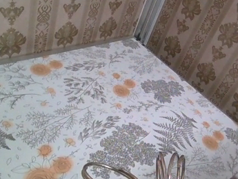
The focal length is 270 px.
Give me the depth of the surface at (24, 113).
(A) 0.270 m (B) 0.516 m
B
Give me the depth of the surface at (198, 24).
(A) 0.762 m (B) 0.357 m
A
Give me the depth of the surface at (99, 82).
(A) 6.688 m (B) 3.061 m (C) 1.401 m (D) 0.641 m
D
Give me the depth of the surface at (36, 163).
(A) 0.445 m (B) 0.770 m
A
Give me the depth of the surface at (112, 130).
(A) 1.190 m (B) 0.541 m (C) 2.615 m
B
Give me the depth of the surface at (5, 45).
(A) 0.371 m (B) 1.033 m (C) 0.619 m
C
